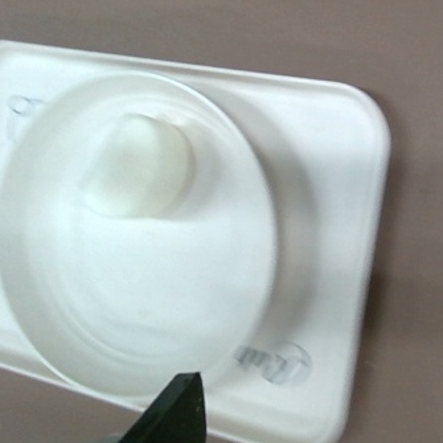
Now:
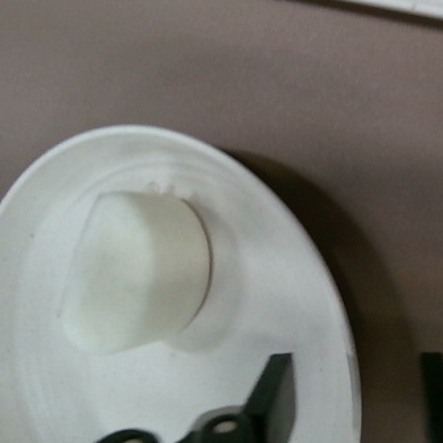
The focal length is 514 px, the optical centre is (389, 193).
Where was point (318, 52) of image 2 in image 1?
[103, 412]
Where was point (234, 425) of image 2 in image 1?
on the gripper
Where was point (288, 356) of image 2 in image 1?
on the gripper
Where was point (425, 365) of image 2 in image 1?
on the gripper
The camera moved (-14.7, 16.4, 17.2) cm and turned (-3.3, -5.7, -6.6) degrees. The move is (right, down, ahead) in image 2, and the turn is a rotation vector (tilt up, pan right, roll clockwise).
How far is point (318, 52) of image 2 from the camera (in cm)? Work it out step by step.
Match in image 1: (103, 412)
Lens distortion: small
With the camera's turn undone = (103, 412) rotated by (3.3, 5.7, 6.6) degrees = (152, 339)
Parallax in y = 339 − 52 = 287 px
Pixels from centre = 339 − 193 = 146 px
Depth = (focal length × move down − pixels from centre × move ahead) / parallax = (514 × 16.4 − 146 × 17.2) / 287 = (8429.6 − 2511.2) / 287 = 5918.4 / 287 = 20.6 cm
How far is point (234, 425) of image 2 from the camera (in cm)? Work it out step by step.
Match in image 1: it moves with the camera, so can't triangulate
Depth by eye ≈ 11.6 cm
